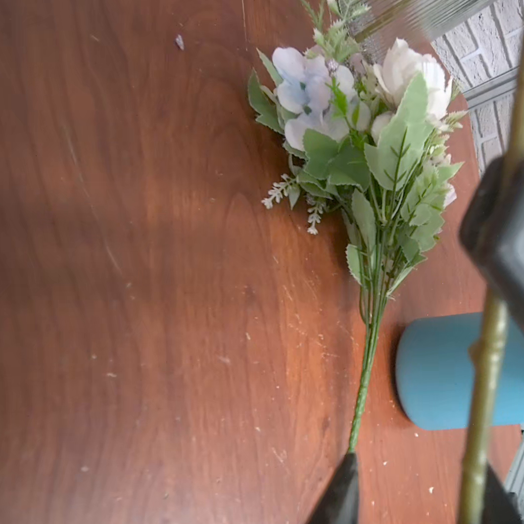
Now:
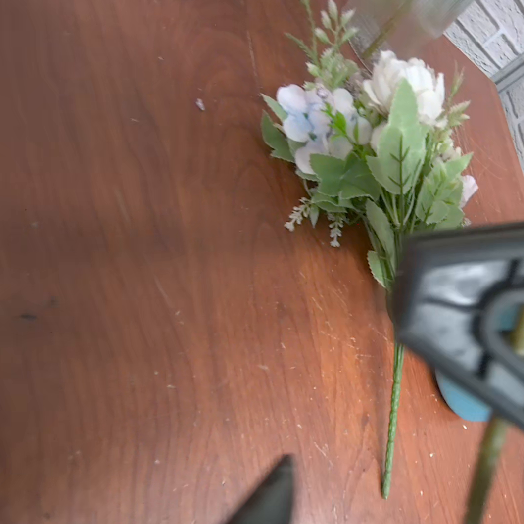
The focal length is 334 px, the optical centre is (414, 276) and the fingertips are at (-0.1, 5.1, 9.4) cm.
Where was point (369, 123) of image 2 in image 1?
[369, 110]
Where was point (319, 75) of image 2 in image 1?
[323, 46]
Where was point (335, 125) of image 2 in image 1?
[336, 103]
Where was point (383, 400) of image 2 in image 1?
[345, 404]
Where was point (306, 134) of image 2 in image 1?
[299, 105]
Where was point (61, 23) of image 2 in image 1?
out of view
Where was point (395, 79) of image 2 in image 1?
[409, 70]
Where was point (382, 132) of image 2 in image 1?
[388, 123]
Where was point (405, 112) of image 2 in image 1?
[415, 107]
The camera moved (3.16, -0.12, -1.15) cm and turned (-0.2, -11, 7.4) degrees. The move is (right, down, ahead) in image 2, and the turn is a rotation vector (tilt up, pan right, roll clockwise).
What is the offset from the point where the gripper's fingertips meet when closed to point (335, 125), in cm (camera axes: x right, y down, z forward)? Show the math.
Match in image 1: (336, 103)
Lens distortion: small
Without the rotation = (336, 103) rotated by (0.2, 11, -7.4) degrees = (380, 114)
Parallax in x = 380 − 335 = 45 px
Pixels from centre = 380 − 414 = -34 px
Depth = (focal length × move right − pixels from centre × move ahead) ÷ parallax = (334 × 3.16 − (-34) × (-1.15)) ÷ 45 = (1055.44 − 39.1) ÷ 45 = 1016.34 ÷ 45 = 22.6 cm
Right of the camera ≈ -5.4 cm
Down from the camera ≈ -9.6 cm
Offset = (right, down, depth) − fingertips = (-5.4, -9.6, 22.6) − (-0.1, 5.1, 9.4) = (-5.3, -14.7, 13.2) cm
Would closing now pinch that exact spot? no
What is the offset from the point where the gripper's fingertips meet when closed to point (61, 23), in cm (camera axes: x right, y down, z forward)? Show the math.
Match in image 1: out of view, so can't triangulate
Estimated depth ≈ 16.5 cm
Right of the camera ≈ -17.4 cm
Down from the camera ≈ -11.8 cm
Offset = (right, down, depth) − fingertips = (-17.4, -11.8, 16.5) − (-0.1, 5.1, 9.4) = (-17.3, -16.9, 7.1) cm
Would closing now pinch that exact spot? no
